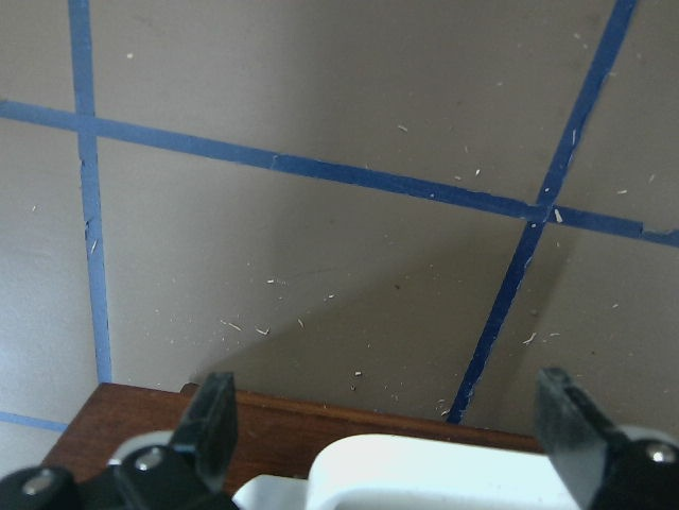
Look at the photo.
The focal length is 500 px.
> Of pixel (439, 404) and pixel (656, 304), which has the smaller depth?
Pixel (656, 304)
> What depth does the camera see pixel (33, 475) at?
92 mm
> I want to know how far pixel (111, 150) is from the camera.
260 mm
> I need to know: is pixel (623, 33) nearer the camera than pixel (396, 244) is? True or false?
True
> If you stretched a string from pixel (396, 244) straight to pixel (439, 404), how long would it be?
123 mm
